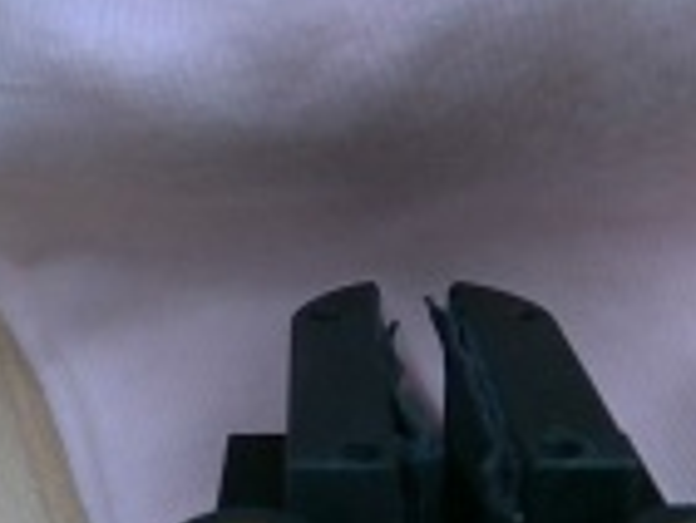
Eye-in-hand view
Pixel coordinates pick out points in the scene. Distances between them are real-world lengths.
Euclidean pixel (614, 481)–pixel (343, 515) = 1.7cm.
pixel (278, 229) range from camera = 10.7cm.
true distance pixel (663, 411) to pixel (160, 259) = 5.1cm.
